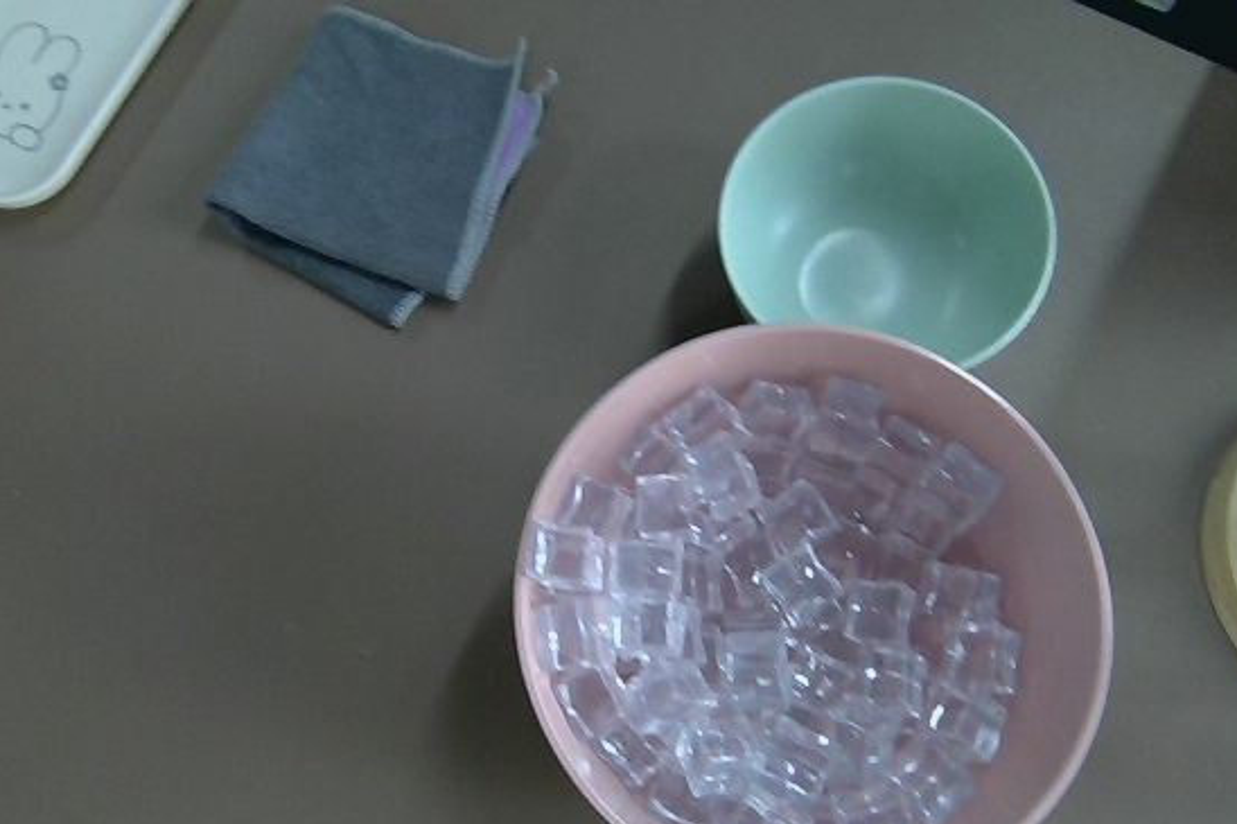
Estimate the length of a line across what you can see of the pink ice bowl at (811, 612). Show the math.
Real span ~ 19.7 cm
Edges: (515, 619), (1111, 619)
Span in the image = 1111 - 515 = 596 px
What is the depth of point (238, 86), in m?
0.514
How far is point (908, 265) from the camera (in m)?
0.473
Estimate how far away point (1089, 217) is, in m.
0.479
